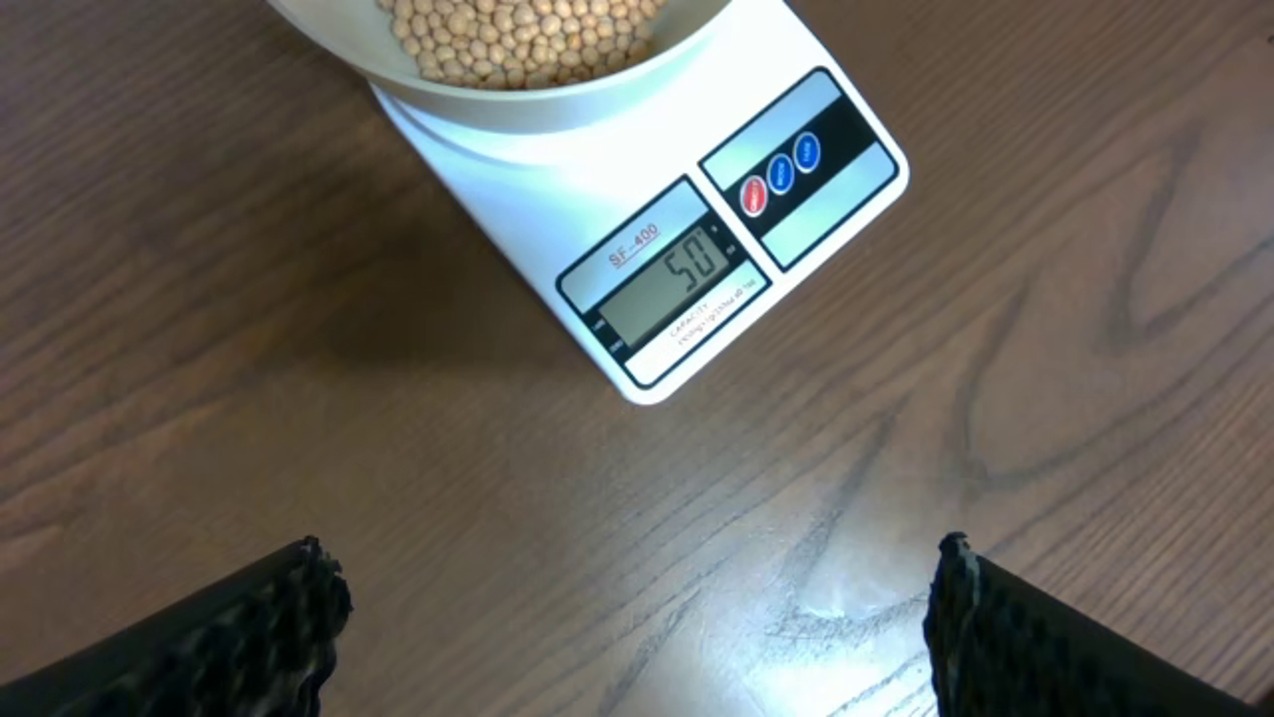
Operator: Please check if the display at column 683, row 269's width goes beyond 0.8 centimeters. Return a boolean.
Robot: true
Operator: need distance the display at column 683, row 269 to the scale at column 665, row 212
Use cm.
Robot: 2.3 centimeters
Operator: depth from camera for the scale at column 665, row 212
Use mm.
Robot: 251 millimeters
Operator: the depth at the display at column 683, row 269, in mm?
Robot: 252 millimeters
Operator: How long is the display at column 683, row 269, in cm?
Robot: 5.1 centimeters
